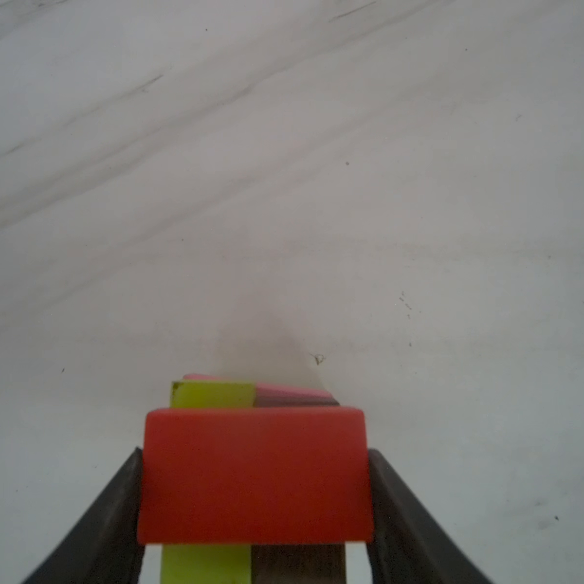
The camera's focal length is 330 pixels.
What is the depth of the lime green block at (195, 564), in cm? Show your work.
Real size ≈ 2.9 cm
Opposite edges: (161, 564), (250, 564)
Size in pixels = 250 - 161 = 89 px
Distance from the camera = focal length × real size / size in pixels = 330 × 2.9 / 89 = 10.8 cm
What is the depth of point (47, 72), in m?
0.210
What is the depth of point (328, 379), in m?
0.155
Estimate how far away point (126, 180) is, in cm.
18.8
